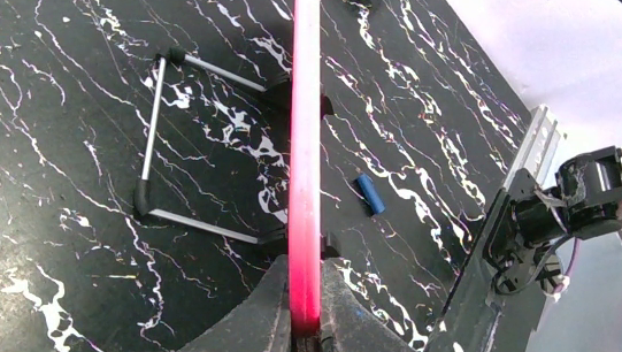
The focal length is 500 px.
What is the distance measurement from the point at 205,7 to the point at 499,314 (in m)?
0.452

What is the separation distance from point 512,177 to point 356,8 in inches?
12.25

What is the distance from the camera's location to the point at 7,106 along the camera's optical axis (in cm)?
33.1

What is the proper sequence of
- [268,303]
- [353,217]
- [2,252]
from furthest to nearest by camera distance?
1. [353,217]
2. [2,252]
3. [268,303]

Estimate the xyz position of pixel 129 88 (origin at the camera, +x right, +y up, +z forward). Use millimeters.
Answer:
(-142, 68, 392)

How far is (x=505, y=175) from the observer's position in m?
0.688

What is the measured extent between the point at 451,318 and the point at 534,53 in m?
0.500

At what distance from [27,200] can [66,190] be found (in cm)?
2.5

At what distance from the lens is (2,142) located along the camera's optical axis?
32.0 centimetres

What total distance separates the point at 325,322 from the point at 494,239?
1.795ft

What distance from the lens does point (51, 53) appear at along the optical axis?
1.197 ft

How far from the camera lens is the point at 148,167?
0.371m

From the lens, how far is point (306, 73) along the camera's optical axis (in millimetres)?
109

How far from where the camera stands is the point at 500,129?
73.0 cm

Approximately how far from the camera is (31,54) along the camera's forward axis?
35.6 centimetres

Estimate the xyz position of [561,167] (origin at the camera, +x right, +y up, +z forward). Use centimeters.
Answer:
(29.7, 1.0, 58.5)

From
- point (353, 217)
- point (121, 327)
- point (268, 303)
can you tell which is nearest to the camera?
point (268, 303)

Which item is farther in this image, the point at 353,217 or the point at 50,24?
the point at 353,217

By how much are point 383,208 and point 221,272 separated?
0.194m

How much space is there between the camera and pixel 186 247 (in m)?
0.365

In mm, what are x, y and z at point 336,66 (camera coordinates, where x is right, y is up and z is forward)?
(28, 121, 558)

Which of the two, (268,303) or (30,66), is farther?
(30,66)

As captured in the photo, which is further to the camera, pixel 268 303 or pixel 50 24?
pixel 50 24
